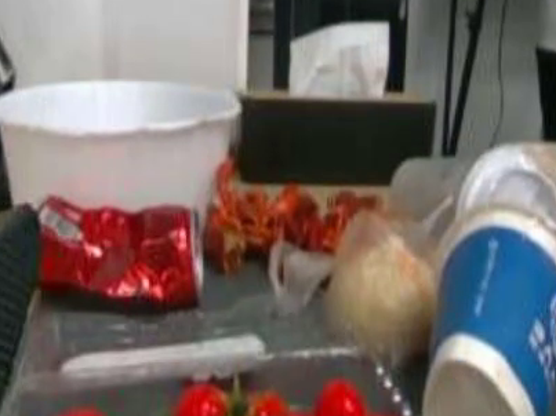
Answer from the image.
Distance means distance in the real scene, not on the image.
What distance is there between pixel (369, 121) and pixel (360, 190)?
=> about 0.060 m
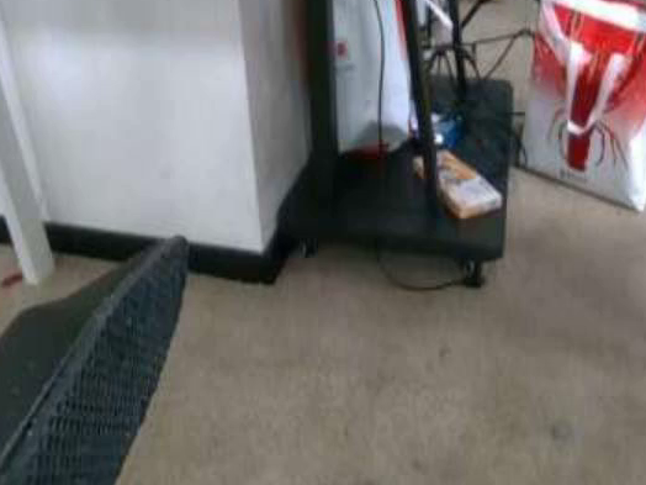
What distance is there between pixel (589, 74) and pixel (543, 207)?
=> about 0.226 m
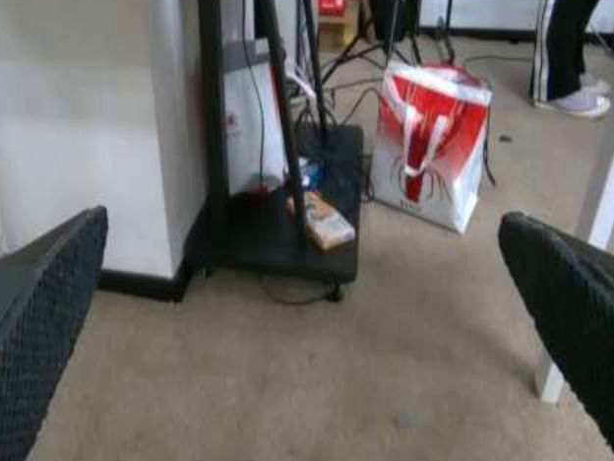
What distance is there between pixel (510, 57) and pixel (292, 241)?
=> about 1.869 m
